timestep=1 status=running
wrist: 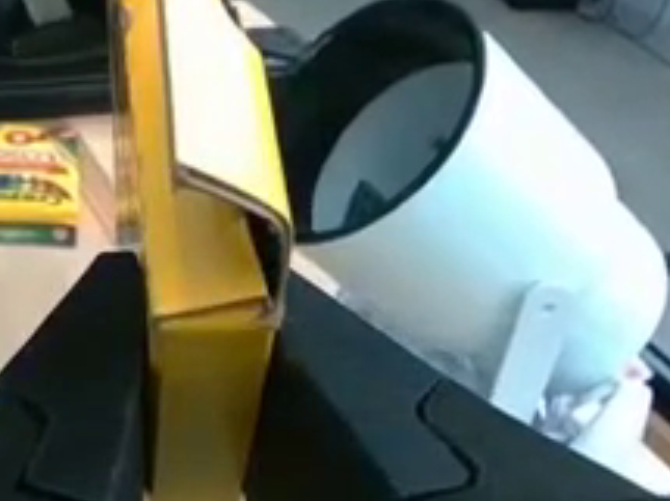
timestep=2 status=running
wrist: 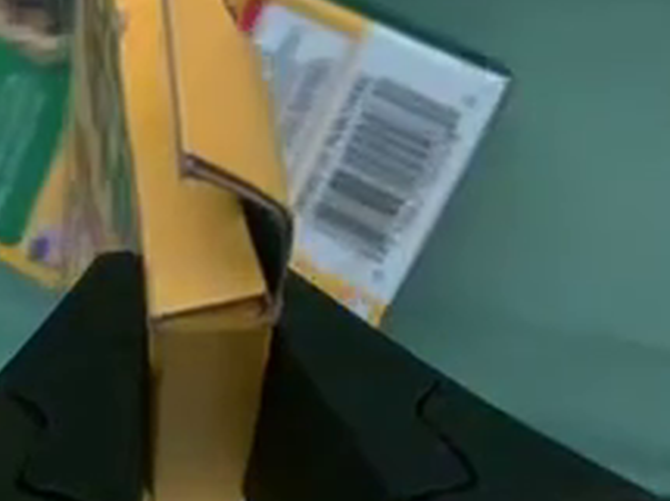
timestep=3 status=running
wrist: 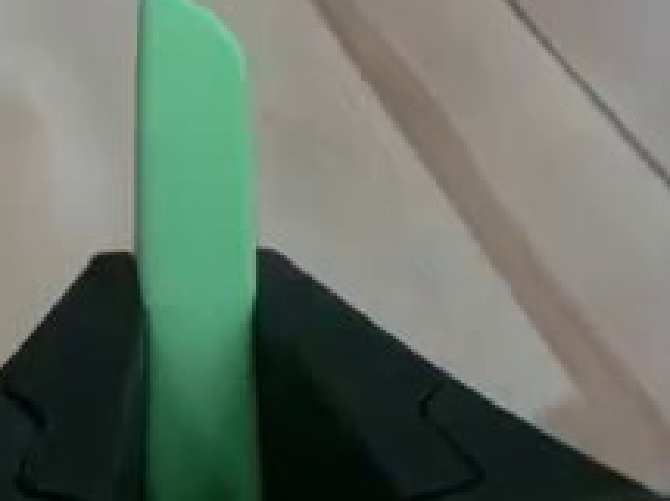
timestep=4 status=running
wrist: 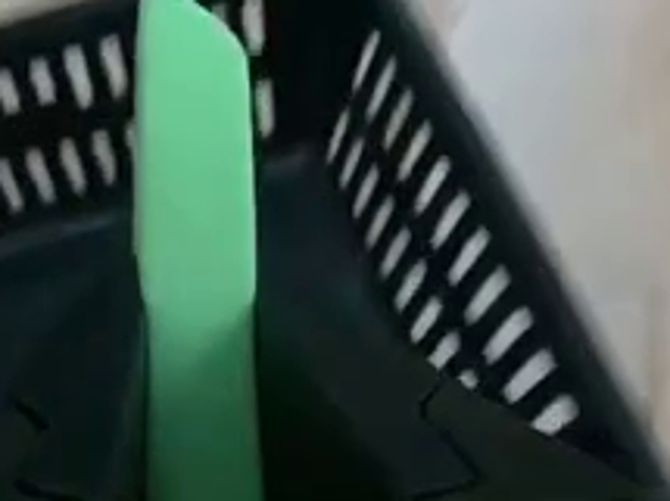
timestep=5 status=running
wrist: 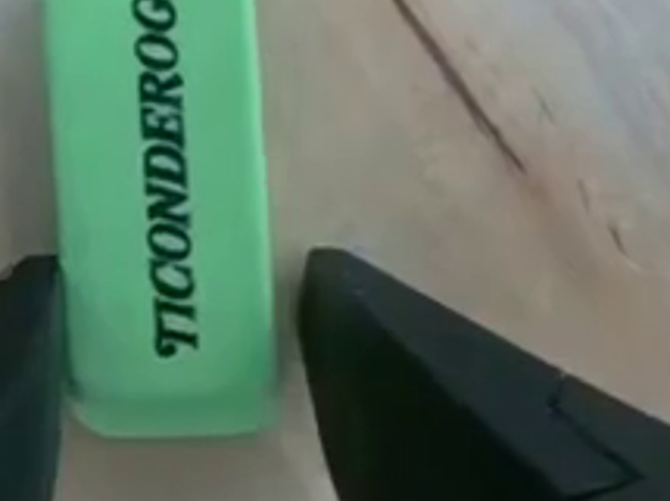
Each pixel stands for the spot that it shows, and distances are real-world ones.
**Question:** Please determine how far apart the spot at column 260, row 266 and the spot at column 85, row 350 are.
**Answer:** 0.7 inches

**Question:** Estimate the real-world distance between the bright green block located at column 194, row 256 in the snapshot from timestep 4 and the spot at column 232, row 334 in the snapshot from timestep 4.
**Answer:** 0.3 inches

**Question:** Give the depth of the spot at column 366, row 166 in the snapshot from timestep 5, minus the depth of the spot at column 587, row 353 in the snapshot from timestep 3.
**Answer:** -5.2 inches

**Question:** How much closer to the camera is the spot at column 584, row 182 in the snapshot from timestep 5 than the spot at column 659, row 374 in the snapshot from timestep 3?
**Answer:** 5.0 inches

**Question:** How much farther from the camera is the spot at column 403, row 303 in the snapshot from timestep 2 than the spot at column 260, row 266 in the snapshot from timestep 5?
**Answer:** 3.7 inches

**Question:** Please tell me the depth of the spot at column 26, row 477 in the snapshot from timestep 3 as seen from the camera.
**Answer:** 2.4 inches

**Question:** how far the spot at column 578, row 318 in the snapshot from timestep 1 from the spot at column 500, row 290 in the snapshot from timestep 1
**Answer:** 1.6 inches

